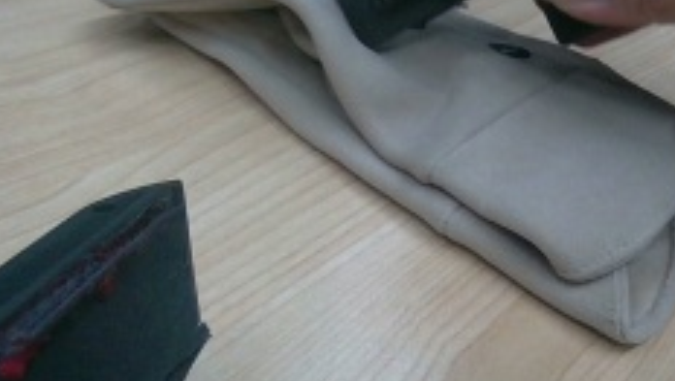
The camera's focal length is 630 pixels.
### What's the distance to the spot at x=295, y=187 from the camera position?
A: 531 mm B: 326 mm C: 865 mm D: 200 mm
D

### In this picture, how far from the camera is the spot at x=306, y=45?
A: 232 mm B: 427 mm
A

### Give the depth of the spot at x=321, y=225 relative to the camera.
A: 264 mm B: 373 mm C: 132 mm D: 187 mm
D

